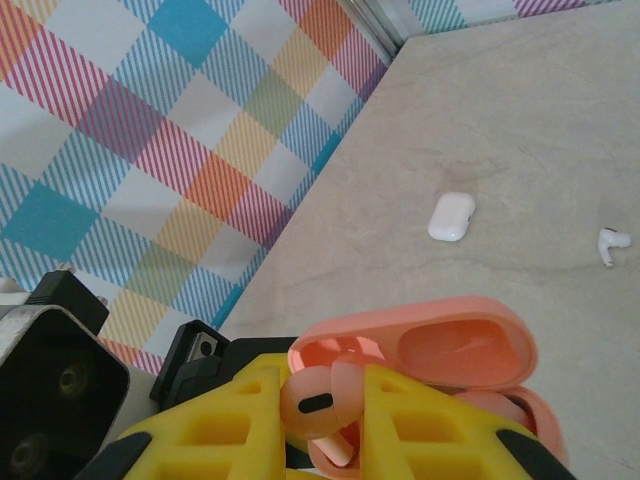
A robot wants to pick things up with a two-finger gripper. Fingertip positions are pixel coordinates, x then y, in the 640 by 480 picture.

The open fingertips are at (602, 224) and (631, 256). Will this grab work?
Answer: Yes

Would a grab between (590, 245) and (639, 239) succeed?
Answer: Yes

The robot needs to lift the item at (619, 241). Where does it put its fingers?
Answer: [[596, 228], [630, 257]]

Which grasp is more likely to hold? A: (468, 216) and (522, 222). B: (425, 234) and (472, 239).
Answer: B

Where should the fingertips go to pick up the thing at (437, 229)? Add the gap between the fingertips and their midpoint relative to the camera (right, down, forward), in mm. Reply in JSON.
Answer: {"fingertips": [[449, 253], [482, 190]], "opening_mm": 84, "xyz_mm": [169, -22, 440]}

